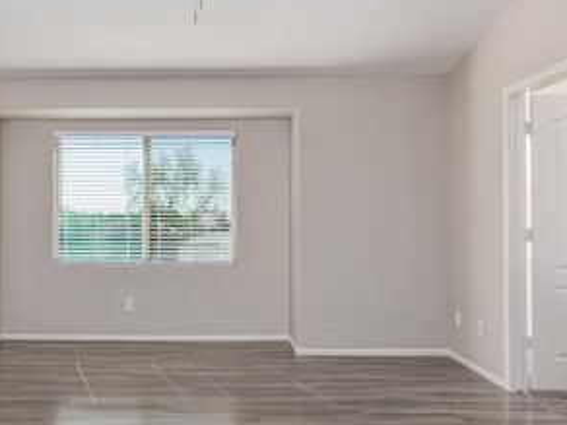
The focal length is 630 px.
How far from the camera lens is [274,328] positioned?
20.7 feet

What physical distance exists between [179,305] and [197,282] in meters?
0.29

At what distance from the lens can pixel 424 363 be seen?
5475 millimetres

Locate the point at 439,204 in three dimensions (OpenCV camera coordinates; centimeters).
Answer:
(135, -7, 586)

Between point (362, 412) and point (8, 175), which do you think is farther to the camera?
point (8, 175)

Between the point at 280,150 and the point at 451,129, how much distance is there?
5.22 feet

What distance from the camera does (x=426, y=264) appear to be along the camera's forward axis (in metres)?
5.82

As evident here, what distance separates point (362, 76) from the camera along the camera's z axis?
5.76 m

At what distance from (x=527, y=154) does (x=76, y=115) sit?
3.85 metres

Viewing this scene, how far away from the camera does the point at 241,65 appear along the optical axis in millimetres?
5395

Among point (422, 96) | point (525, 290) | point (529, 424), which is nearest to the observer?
point (529, 424)

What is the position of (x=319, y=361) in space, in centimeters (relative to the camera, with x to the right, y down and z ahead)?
(28, 127, 545)

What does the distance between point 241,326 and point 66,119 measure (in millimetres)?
2683

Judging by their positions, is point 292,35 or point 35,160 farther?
point 35,160

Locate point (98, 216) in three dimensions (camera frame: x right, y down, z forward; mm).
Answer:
(-1880, 38, 6207)

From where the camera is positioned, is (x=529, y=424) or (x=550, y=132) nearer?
(x=529, y=424)

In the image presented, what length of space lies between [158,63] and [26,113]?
1.43 meters

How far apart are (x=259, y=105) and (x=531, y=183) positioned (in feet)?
7.53

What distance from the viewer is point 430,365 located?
540cm

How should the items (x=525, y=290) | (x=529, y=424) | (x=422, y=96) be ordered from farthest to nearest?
(x=422, y=96) > (x=525, y=290) > (x=529, y=424)

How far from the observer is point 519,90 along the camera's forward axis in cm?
451

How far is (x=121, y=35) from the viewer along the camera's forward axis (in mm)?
4700

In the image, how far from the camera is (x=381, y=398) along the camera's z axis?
4.33m
